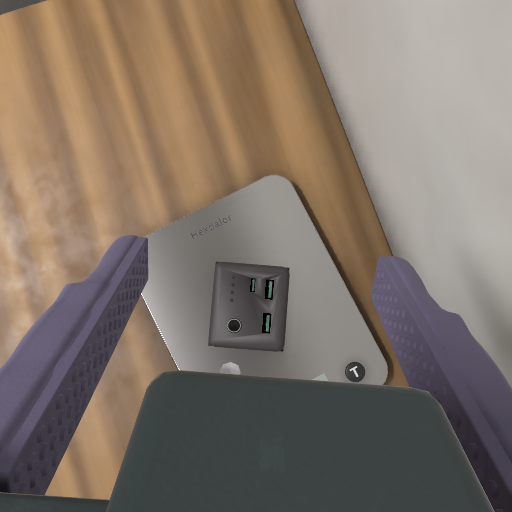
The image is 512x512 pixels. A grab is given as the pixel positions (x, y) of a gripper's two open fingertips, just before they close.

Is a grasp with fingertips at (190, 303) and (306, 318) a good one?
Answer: Yes

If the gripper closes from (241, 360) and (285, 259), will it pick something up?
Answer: Yes

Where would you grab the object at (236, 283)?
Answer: [[197, 302], [300, 310]]

